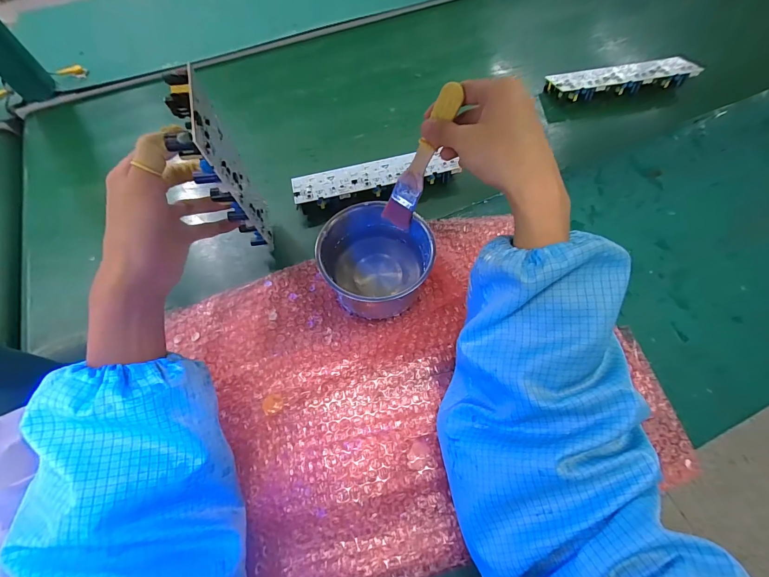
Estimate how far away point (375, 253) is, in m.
0.362
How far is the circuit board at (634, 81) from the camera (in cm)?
58.2
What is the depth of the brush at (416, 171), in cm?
35.0
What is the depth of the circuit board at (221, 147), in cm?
35.0
